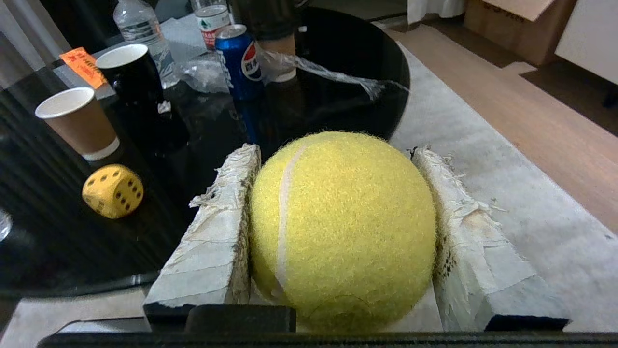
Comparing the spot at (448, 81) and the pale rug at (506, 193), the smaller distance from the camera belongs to the pale rug at (506, 193).
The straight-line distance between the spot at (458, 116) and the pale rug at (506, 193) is 37 centimetres.
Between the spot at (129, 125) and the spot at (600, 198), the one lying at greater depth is the spot at (600, 198).
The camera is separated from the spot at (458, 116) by 113 centimetres.
